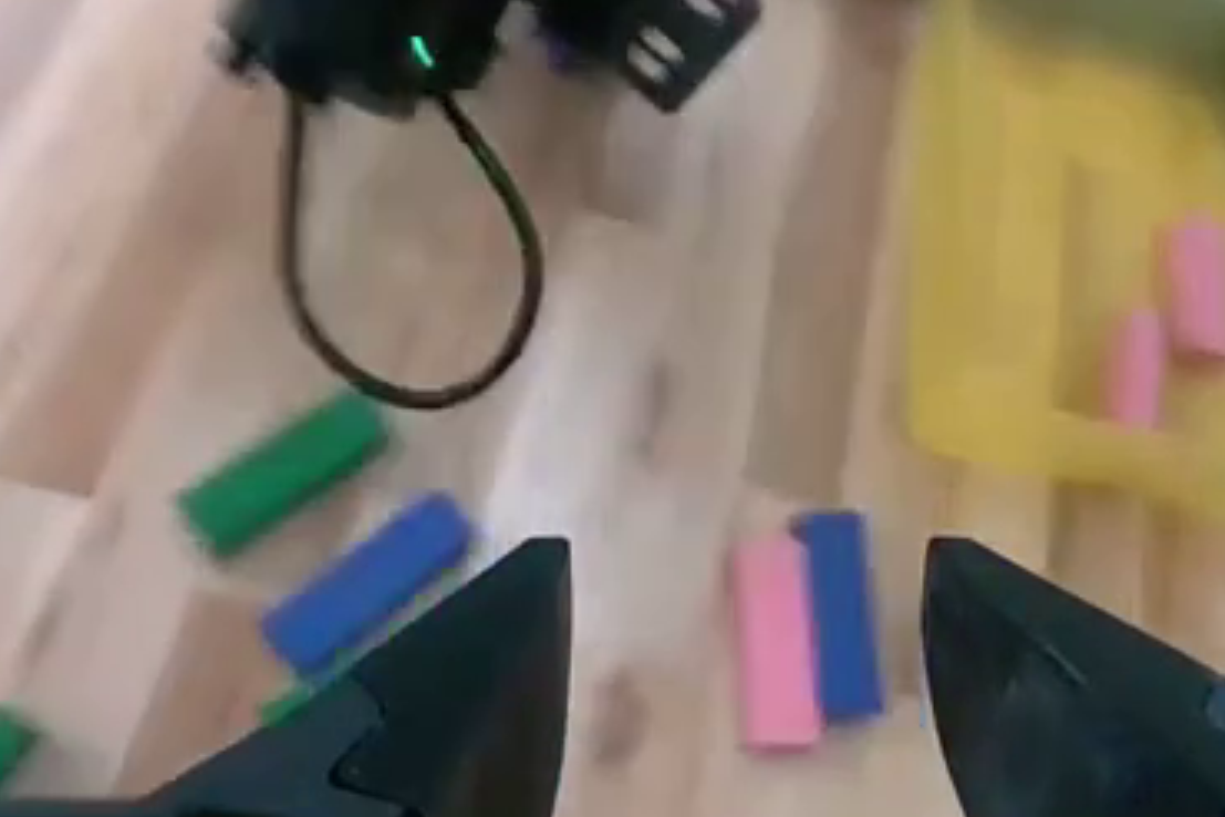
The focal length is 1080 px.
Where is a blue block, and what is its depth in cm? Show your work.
Pixel: (356, 596)
Edges: (279, 657), (458, 509)
Apparent size = √((458 − 279)² + (657 − 509)²) = 232 px
Physical size ≈ 7.6 cm
Depth = focal length × physical size / apparent size = 1080 × 7.6 / 232 = 35.4 cm
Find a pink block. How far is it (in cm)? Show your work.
Pixel: (775, 632)
Edges: (772, 539), (783, 748)
Apparent size = √((783 − 772)² + (748 − 539)²) = 209 px
Physical size ≈ 7.5 cm
Depth = focal length × physical size / apparent size = 1080 × 7.5 / 209 = 38.8 cm
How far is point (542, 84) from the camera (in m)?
0.476
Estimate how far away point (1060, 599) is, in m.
0.091
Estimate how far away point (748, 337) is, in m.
0.447
